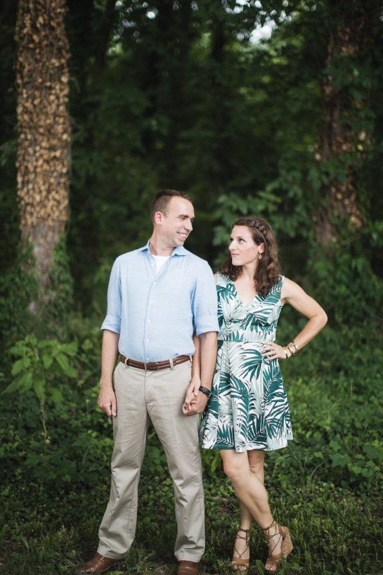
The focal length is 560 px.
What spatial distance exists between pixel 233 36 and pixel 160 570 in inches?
411

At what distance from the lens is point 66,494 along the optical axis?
15.2 feet

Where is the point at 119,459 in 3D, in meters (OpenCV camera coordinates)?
(-0.45, 1.09, 3.54)

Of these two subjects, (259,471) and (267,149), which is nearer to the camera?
(259,471)

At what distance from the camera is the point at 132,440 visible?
351cm

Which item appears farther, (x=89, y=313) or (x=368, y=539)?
(x=89, y=313)

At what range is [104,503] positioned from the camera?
14.8ft

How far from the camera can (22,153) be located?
6.24m

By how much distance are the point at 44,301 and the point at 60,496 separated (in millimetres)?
2327

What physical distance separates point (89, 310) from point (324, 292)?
11.2 ft

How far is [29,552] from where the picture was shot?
151 inches

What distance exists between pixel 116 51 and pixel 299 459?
973 cm

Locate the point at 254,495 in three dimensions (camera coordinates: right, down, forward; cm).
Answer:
(40, 131, 352)

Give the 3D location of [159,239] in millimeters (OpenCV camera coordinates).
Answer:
(-205, -303, 3522)

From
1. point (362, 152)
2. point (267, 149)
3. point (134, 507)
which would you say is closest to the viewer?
point (134, 507)

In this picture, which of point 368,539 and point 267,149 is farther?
point 267,149

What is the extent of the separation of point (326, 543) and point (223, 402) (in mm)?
1346

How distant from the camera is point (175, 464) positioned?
347 cm

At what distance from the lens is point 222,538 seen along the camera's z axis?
159 inches

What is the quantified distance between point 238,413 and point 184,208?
52.5 inches

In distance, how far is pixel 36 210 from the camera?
20.5 feet

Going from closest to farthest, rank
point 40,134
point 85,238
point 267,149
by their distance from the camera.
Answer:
point 40,134, point 85,238, point 267,149

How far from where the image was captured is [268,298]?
3646 mm
